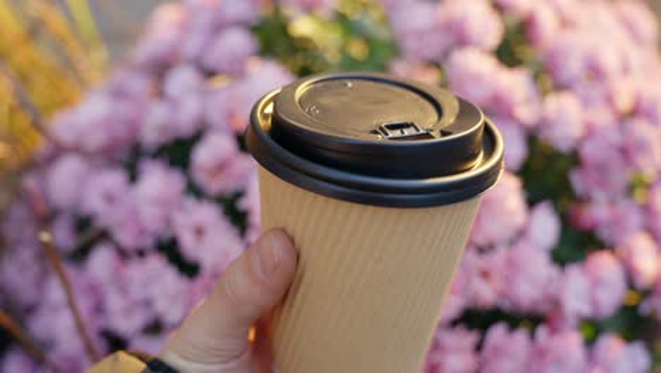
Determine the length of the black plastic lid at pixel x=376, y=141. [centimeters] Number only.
9.1
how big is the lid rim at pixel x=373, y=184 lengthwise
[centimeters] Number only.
8.6
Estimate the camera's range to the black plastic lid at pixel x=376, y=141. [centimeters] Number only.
32.6
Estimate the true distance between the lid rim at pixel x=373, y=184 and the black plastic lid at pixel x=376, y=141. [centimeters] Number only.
1.5
